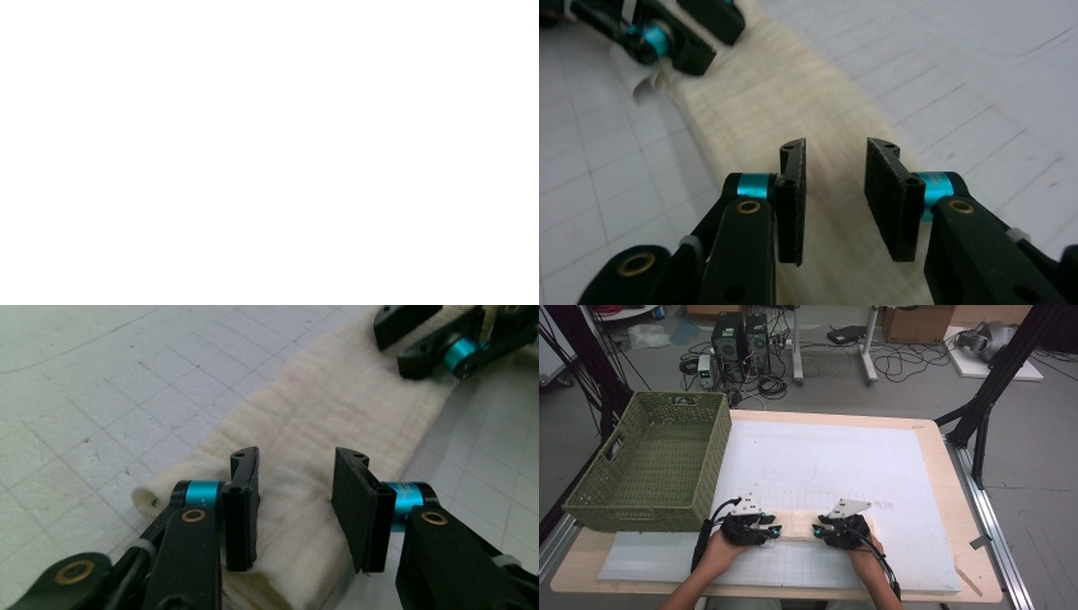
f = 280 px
Q1. Say how far the cloth at (761, 100) is from the point at (695, 60).
[a] 7.9 cm
[b] 4.2 cm
[c] 2.2 cm
[d] 1.2 cm
A1. [b]

Q2. What depth does the camera see the cloth at (761, 100) at?
[a] 90.7 cm
[b] 14.5 cm
[c] 49.3 cm
[d] 26.8 cm
A2. [b]

Q3. How far does the point at (564, 232) lie from the point of view of this shot?
[a] 11.0 cm
[b] 3.0 cm
[c] 5.7 cm
A3. [a]

